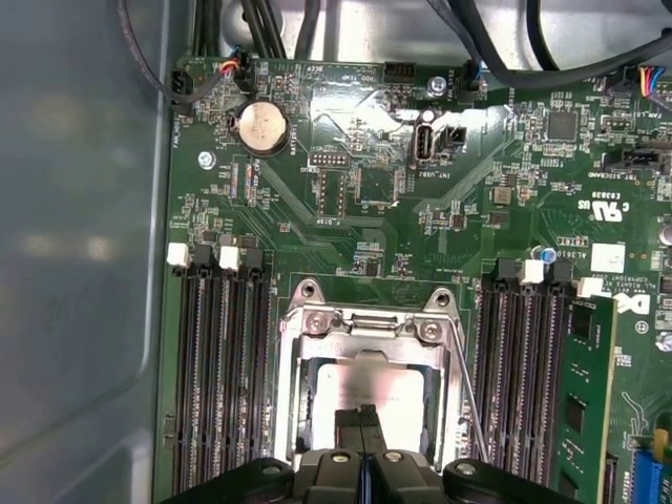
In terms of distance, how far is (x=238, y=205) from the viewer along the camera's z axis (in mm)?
176

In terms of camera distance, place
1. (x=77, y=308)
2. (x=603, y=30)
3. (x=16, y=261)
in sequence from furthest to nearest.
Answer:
(x=603, y=30) > (x=77, y=308) > (x=16, y=261)

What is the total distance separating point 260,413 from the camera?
176 mm

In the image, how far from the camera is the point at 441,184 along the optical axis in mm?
172

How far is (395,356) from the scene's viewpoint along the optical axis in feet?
0.547

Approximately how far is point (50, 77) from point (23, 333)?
6.8 centimetres

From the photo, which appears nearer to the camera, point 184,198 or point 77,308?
point 77,308

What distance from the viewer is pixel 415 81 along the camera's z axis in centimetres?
17.2

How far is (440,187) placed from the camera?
172 mm

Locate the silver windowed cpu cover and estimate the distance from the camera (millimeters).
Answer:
(370,334), 168 millimeters

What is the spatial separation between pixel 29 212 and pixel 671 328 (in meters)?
0.229

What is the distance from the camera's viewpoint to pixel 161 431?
0.584ft

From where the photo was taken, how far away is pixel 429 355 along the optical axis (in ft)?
0.547

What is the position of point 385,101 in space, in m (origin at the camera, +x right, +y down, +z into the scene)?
(0.022, -0.064, 0.173)

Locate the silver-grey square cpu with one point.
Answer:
[370, 391]

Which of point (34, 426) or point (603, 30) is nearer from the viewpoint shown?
point (34, 426)

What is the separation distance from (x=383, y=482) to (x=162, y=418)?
11.7cm

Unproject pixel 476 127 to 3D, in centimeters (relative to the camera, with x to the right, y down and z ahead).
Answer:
(5.9, -5.3, 17.1)

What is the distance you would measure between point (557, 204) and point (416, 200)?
5.8 cm
